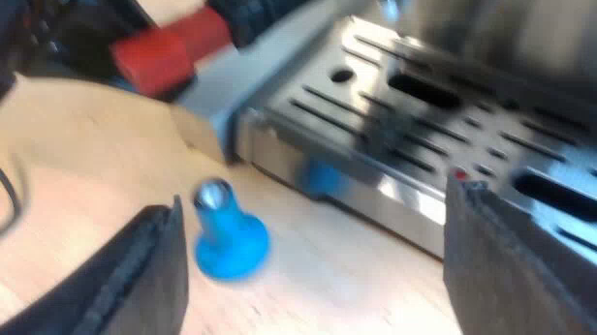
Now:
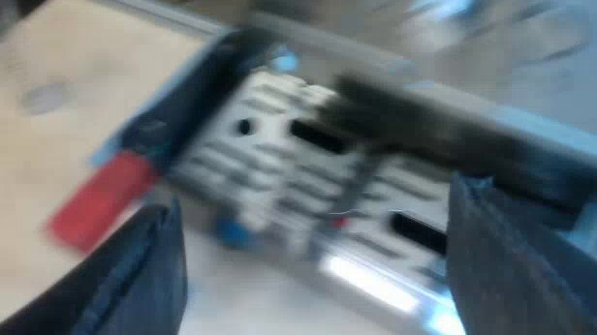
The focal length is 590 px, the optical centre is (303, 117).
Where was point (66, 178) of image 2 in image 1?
[131, 122]
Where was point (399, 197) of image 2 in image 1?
[528, 157]
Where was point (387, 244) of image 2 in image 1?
[517, 206]
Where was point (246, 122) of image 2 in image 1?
[342, 70]
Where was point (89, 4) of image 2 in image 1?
out of view
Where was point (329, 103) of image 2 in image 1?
[438, 56]
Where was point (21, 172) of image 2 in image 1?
[82, 113]
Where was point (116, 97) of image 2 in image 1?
hidden
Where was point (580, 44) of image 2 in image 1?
out of view
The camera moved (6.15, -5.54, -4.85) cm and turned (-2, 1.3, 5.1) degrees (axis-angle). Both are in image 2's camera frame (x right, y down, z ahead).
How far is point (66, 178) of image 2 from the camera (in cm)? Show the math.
Match in image 1: (131, 122)
Lens distortion: small
With the camera's turn undone = (131, 122) rotated by (2, -1.3, -5.1) degrees = (117, 117)
Disparity in y = 117 − 178 = -61 px
Pixels from centre = 117 − 117 = 0 px
Depth = (focal length × move down − pixels from centre × move ahead) / disparity = (590 × (-5.54) − 0 × (-4.85)) / (-61) = (-3268.6 − 0) / (-61) = -3268.6 / (-61) = 53.6 cm
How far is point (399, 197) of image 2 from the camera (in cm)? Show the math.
Match in image 1: (528, 157)
Lens distortion: small
With the camera's turn undone = (528, 157) rotated by (2, -1.3, -5.1) degrees = (514, 117)
Disparity in x = 514 − 399 = 115 px
Pixels from centre = 514 − 303 = 211 px
Depth = (focal length × move right − pixels from centre × move ahead) / disparity = (590 × 6.15 − 211 × (-4.85)) / 115 = (3628.5 − (-1023.35)) / 115 = 4651.85 / 115 = 40.5 cm
